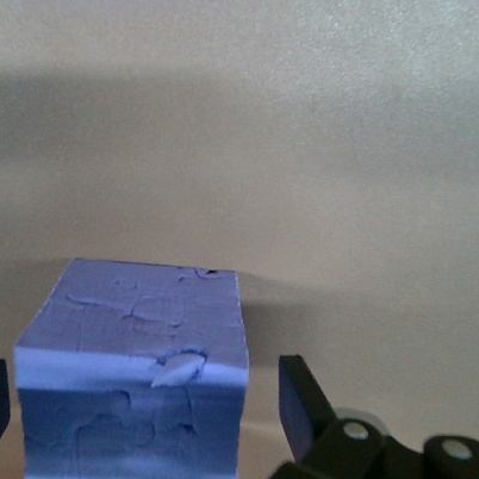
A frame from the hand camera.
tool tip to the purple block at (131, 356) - 0.049 m
